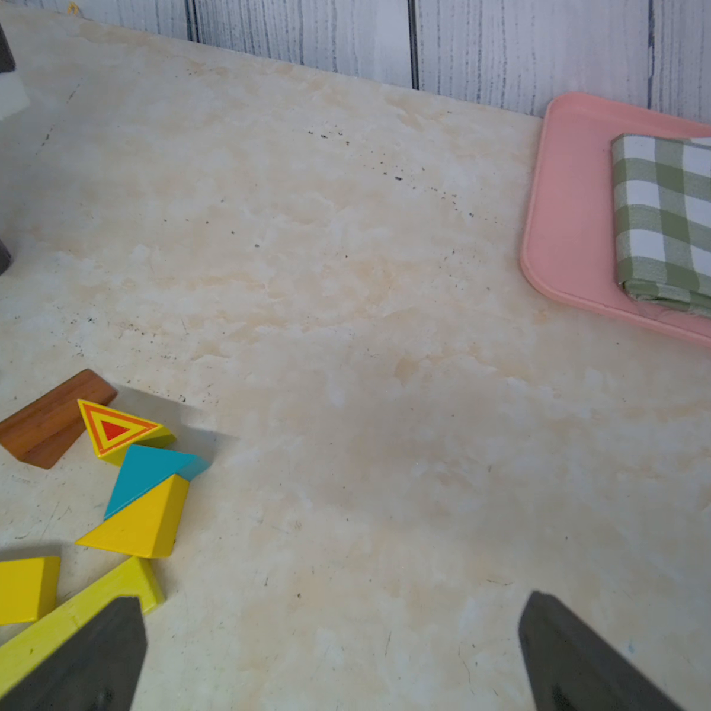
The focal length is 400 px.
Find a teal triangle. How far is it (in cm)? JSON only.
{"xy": [152, 465], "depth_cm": 22.2}
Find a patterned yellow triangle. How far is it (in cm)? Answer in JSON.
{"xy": [117, 428], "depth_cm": 22.9}
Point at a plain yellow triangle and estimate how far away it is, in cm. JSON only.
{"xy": [140, 531], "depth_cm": 21.2}
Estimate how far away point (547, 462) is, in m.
0.258
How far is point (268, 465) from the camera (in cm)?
25.1
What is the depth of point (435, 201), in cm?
33.3
